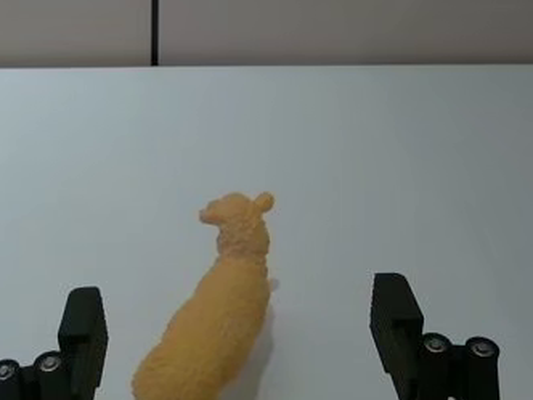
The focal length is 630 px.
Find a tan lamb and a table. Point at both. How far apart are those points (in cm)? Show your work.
Tan lamb: pixel (201, 346), depth ≈ 19.3 cm
Table: pixel (512, 182), depth ≈ 36.2 cm
Offset across the image ≈ 17.8 cm
Depth offset = 36.2 − 19.3 = 16.9 cm
Straight-line distance = √(offset across the image² + depth offset²) = √(17.8² + 16.9²) = 24.5 cm
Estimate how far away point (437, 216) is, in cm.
33.7
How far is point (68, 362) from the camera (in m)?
0.154
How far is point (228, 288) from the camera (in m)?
0.210
